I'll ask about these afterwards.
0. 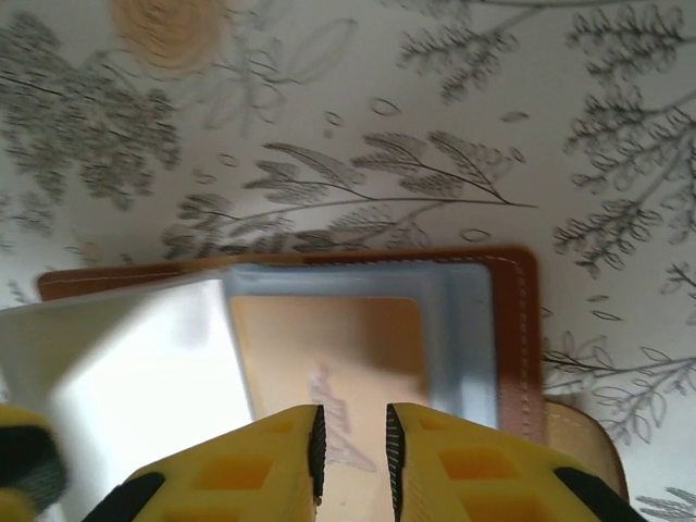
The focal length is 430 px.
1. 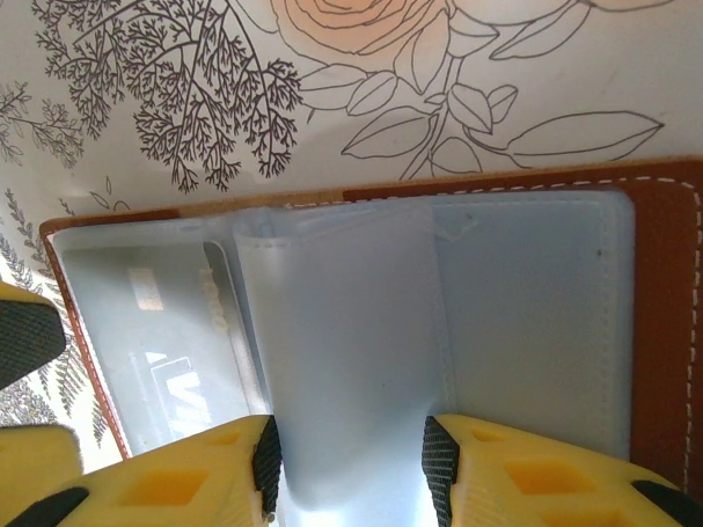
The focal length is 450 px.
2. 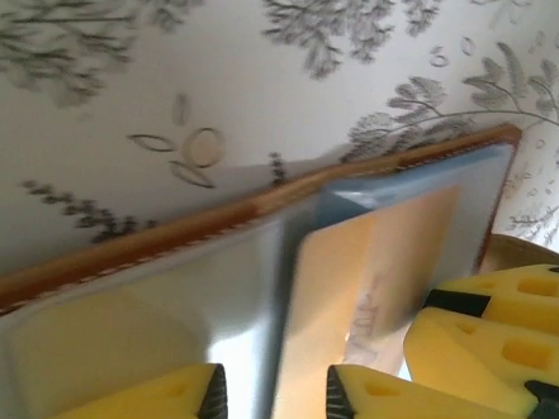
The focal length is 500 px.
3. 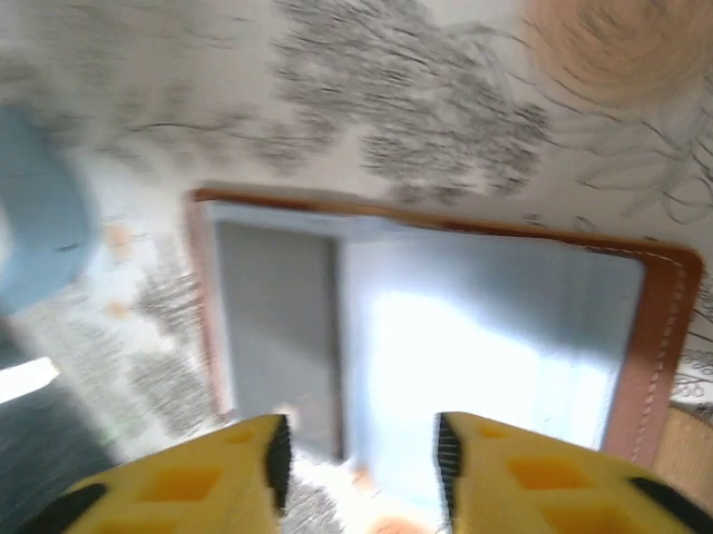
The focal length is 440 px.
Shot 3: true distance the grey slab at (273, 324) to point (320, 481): 3.2 inches.
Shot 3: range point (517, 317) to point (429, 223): 1.4 inches.
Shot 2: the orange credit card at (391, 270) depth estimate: 4.7 inches.
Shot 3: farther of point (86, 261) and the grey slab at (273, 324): Point (86, 261).
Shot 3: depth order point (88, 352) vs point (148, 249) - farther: Point (88, 352).
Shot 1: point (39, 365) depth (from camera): 4.9 inches.
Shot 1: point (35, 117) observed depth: 5.0 inches.
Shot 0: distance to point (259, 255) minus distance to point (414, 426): 1.9 inches.
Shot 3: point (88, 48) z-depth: 6.8 inches.
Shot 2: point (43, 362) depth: 2.8 inches.
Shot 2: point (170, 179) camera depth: 3.2 inches.
